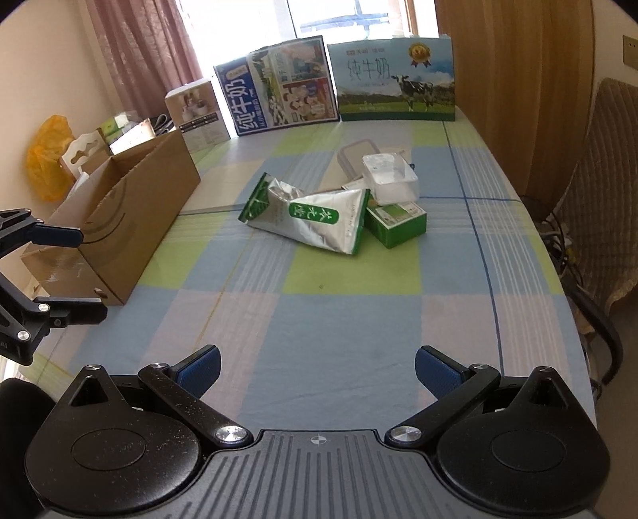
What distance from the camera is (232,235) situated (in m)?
0.419

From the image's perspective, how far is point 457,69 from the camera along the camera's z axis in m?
0.570

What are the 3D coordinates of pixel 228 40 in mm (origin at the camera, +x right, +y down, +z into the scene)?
(-534, -1404, 1318)

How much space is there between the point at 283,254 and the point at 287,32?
66.21 inches

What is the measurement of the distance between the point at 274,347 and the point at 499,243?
0.280m

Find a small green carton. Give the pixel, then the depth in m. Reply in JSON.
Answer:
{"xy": [395, 223], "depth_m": 0.318}

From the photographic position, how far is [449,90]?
1.661ft

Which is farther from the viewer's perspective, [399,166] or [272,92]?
[272,92]

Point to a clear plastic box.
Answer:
[390, 180]

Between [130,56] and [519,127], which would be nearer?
[519,127]

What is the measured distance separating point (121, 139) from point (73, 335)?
1.139 metres

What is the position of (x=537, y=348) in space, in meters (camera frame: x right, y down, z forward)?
(0.200, 0.067, 0.210)

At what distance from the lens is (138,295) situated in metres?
0.372

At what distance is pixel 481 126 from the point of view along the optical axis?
673 mm

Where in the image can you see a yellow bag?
(47, 159)

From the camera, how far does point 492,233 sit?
1.043ft

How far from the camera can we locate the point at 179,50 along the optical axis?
1213 mm

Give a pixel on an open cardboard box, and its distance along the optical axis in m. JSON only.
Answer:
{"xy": [119, 208], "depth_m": 0.352}

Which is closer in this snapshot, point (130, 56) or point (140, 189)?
point (140, 189)

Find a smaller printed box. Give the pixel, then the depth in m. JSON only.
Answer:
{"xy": [199, 115], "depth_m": 0.656}

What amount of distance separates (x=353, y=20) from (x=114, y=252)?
2206mm

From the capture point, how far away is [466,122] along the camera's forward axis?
1.812 feet

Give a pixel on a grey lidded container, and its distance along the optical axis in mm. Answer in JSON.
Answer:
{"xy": [355, 153], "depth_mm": 416}
